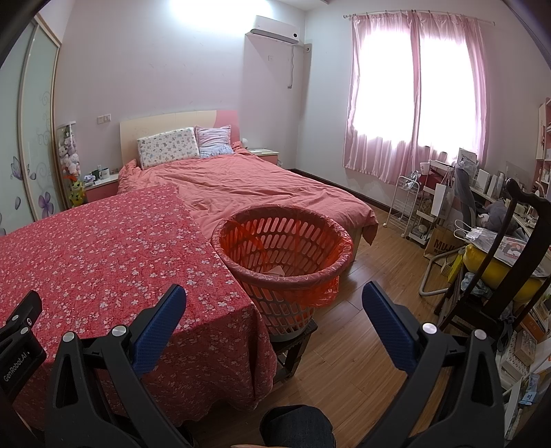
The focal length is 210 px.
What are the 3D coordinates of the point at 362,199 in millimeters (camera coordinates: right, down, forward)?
(1122, -325, 2572)

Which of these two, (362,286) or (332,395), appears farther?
(362,286)

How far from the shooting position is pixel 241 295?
0.26m

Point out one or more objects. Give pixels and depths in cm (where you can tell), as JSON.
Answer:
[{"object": "orange slotted basket", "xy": [282, 248], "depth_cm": 56.8}, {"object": "wire rack", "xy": [406, 206]}, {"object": "red flowered cloth", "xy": [103, 248], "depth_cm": 30.8}, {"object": "dark chair", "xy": [521, 261]}, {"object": "salmon duvet", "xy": [262, 193], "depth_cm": 129.6}]

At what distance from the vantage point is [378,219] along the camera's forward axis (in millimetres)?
2135

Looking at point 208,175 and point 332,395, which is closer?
point 332,395

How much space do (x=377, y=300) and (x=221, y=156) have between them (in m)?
2.26

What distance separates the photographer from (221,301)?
0.25m

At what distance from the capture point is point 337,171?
279.8 centimetres

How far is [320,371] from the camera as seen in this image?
0.77 meters

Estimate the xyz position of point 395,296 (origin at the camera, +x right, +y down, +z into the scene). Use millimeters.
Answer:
(781, 466, 1163)

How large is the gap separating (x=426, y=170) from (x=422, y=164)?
6.4 cm

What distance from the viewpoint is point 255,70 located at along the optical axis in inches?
90.56

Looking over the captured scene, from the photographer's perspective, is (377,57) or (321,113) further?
(321,113)

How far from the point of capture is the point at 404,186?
1749 millimetres

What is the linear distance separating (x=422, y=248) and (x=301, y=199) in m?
1.38

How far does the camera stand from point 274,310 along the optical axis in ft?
1.14

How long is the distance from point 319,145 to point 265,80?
123.8 centimetres
